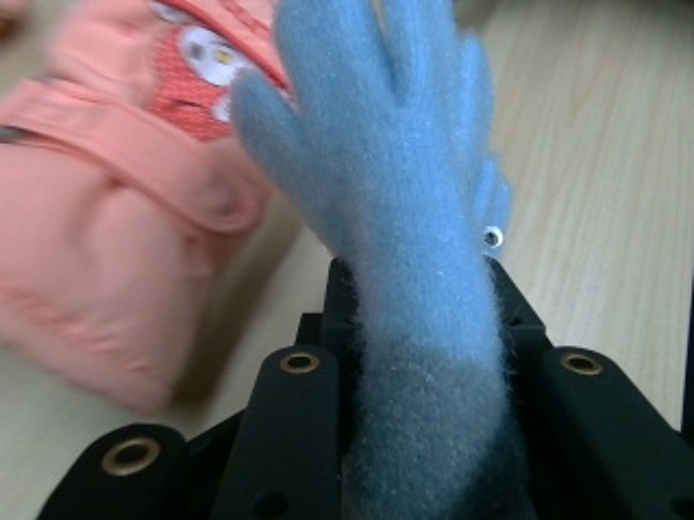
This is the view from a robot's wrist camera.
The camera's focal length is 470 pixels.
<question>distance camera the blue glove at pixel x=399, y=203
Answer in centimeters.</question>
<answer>8.6</answer>
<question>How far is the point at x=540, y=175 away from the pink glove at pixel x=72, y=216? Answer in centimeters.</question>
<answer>17.7</answer>
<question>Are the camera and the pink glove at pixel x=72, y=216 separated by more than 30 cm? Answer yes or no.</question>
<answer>No.</answer>
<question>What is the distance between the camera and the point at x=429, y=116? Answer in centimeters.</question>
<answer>9.1</answer>
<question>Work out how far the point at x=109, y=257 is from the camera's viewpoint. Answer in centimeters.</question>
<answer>11.7</answer>
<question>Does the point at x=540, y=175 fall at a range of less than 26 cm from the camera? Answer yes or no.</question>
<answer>Yes.</answer>
